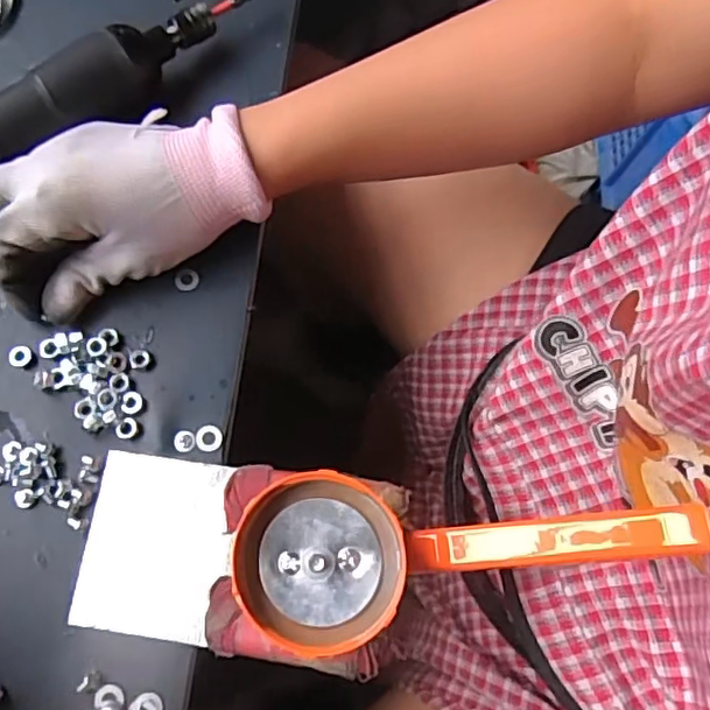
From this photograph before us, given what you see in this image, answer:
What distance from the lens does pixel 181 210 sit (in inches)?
11.67

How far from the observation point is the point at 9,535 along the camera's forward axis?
28.7 centimetres

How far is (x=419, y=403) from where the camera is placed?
485 millimetres

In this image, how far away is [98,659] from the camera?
0.898 feet

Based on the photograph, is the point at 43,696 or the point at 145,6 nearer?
the point at 43,696

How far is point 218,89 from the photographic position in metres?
0.368

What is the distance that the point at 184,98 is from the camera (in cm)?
36.1

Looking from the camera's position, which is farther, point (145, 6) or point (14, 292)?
point (145, 6)

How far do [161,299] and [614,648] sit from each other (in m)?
0.276

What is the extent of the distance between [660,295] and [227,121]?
20.0cm

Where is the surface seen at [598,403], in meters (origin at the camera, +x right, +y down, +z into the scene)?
(0.119, 0.024, 0.340)

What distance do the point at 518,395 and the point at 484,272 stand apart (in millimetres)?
167

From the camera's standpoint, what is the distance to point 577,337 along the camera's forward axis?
1.082ft

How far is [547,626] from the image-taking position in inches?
13.20

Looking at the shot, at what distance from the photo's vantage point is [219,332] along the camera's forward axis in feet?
1.069

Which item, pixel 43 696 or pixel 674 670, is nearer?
pixel 43 696

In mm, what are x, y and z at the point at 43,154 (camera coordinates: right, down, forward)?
(-141, -91, 288)

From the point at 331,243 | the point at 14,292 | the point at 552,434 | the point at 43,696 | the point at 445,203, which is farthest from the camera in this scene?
the point at 331,243

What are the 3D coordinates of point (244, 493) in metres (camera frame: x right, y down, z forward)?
(-0.047, 0.057, 0.273)

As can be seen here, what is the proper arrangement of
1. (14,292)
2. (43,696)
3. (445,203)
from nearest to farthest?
(43,696) → (14,292) → (445,203)

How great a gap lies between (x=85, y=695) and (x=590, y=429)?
0.861 ft

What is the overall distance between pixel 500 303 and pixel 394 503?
8.24 inches

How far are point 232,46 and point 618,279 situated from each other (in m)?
0.242
